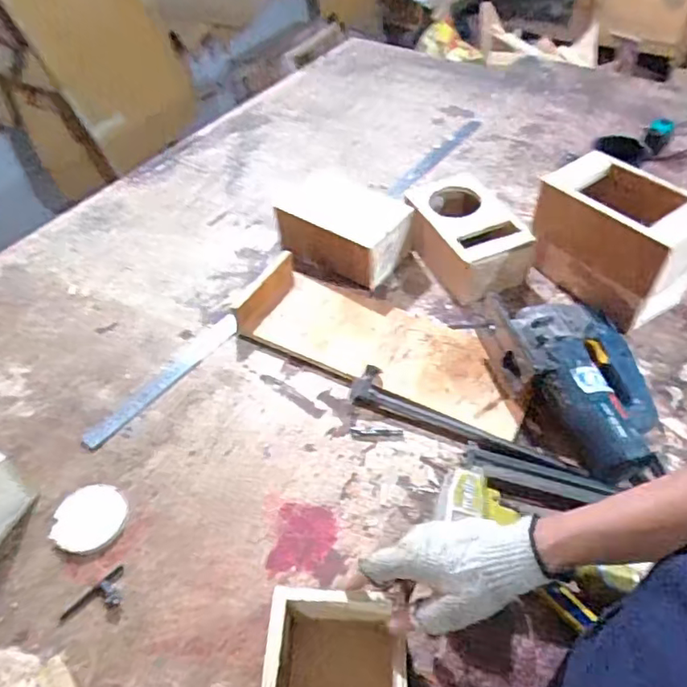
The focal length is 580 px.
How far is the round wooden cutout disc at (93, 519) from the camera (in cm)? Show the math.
Edges: (52, 516), (128, 516)
Physical span ≈ 8.6 cm
Span in the image = 128 - 52 = 76 px
Depth = focal length × physical span / span in the image = 580 × 8.6 / 76 = 65.6 cm
